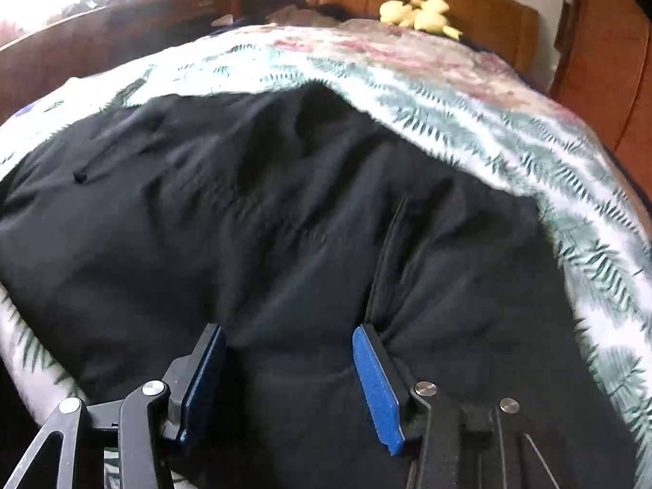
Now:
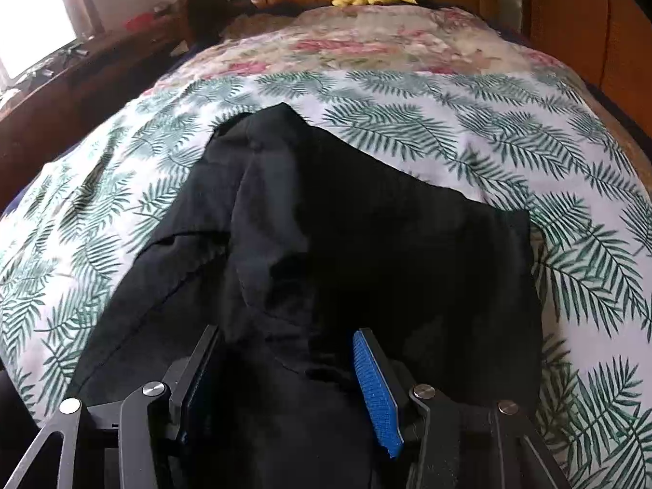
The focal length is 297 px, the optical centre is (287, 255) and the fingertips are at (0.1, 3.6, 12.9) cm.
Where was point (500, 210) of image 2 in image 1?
[523, 198]
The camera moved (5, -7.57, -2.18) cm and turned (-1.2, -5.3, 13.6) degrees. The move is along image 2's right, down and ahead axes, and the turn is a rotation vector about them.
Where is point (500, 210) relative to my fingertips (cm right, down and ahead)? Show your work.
Match in image 1: (523, 198)
Lens distortion: too large to triangulate
Depth ≈ 22.0 cm
Right of the camera ≈ 19.7 cm
Down from the camera ≈ -4.2 cm
From the fingertips = (right, down, depth) − fingertips = (19.7, -4.2, 22.0) − (0.1, 3.6, 12.9) = (19.6, -7.8, 9.1) cm
Would closing now pinch that exact spot? no
